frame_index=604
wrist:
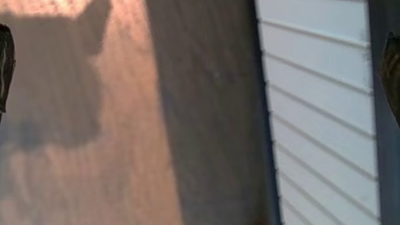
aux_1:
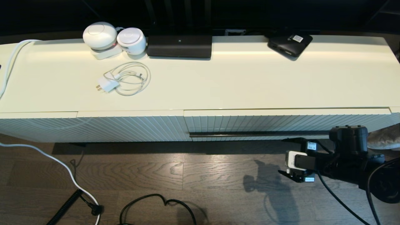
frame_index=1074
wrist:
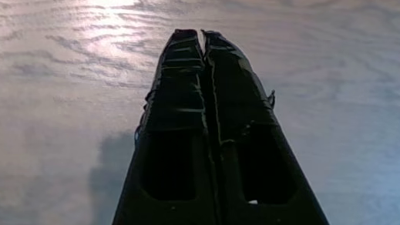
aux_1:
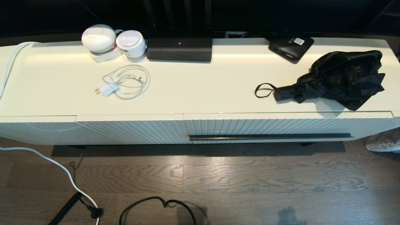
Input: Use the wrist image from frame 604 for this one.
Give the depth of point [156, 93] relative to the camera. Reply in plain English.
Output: In camera coordinates, point [156, 93] has a depth of 43.9 cm.
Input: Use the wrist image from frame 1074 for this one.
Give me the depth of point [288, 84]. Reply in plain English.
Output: The distance between the lens and point [288, 84] is 71.2 cm.
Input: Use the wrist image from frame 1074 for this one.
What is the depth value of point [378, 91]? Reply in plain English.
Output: The distance from the camera to point [378, 91] is 73.6 cm.
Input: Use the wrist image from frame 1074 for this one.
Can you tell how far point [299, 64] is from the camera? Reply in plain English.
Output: The camera is separated from point [299, 64] by 71.2 cm.
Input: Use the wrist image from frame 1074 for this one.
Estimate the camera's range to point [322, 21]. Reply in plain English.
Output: Seen from the camera, point [322, 21] lies at a depth of 71.2 cm.
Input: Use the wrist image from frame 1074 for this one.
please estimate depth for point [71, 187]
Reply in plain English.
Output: The distance between the lens and point [71, 187] is 67.6 cm.
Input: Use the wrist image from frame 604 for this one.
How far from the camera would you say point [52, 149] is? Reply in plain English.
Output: Point [52, 149] is at a depth of 42.5 cm.
